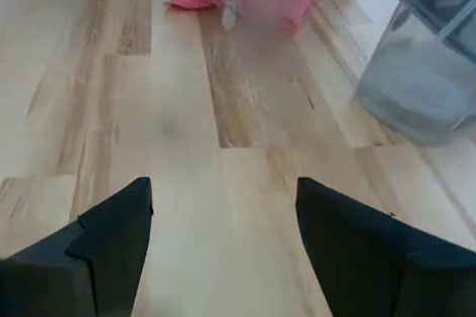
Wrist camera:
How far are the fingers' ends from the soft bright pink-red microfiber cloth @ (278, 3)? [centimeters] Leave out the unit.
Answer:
26.9
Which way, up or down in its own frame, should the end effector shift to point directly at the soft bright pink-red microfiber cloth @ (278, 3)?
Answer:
up
